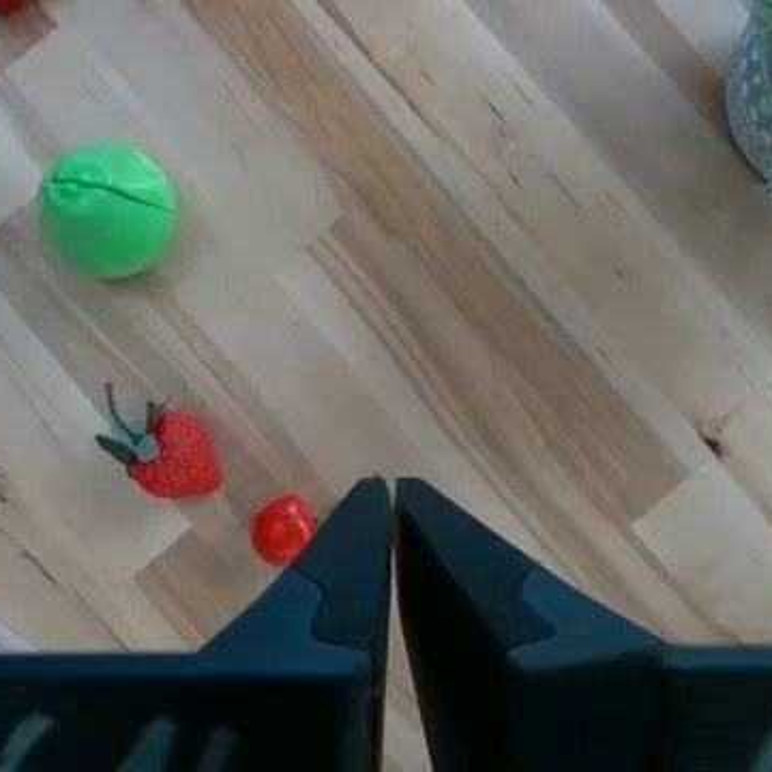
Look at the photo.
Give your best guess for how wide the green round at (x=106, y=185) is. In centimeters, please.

4.6 centimeters

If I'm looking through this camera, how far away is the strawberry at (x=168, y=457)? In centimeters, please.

25.5 centimeters

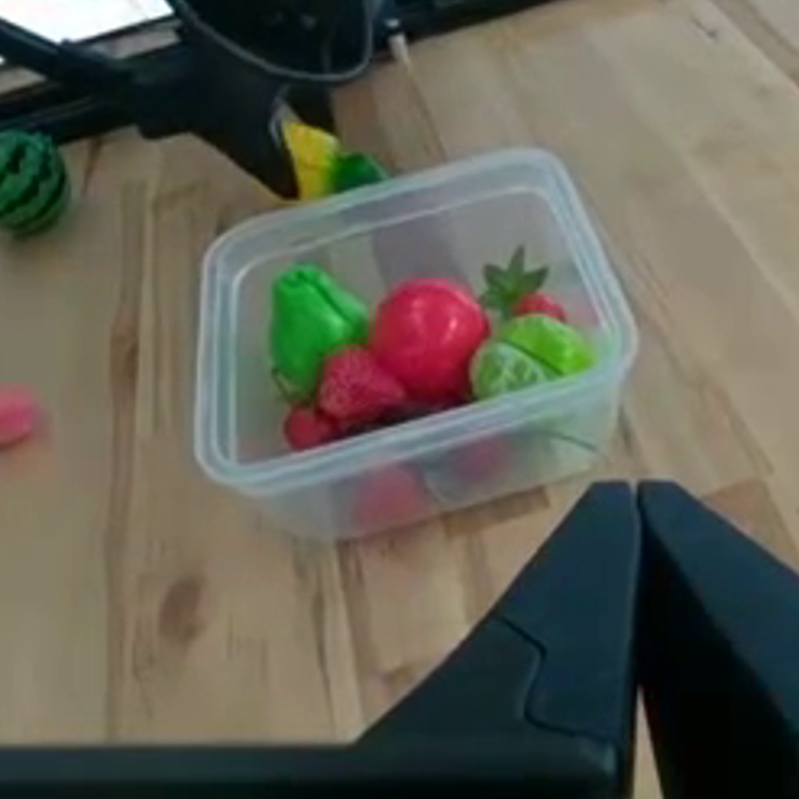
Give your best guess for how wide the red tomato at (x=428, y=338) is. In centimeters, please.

4.7 centimeters

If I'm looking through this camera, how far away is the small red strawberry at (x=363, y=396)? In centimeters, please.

44.1 centimeters

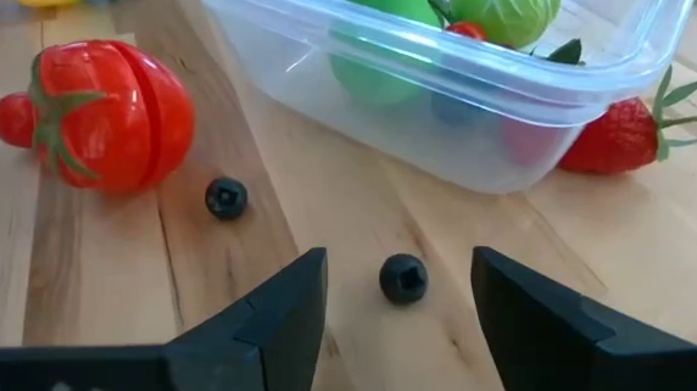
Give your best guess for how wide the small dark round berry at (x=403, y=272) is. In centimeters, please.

1.5 centimeters

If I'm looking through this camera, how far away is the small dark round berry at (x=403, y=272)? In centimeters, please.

12.5 centimeters

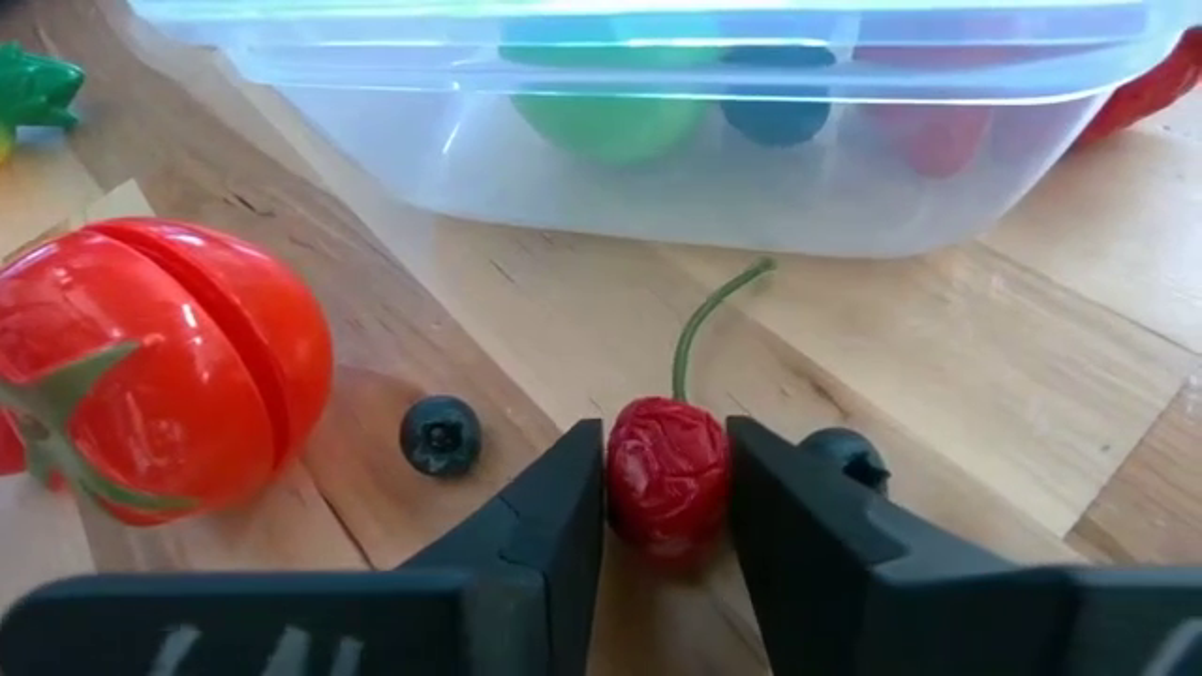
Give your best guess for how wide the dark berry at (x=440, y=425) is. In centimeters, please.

1.5 centimeters

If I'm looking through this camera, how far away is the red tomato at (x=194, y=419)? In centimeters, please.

9.5 centimeters

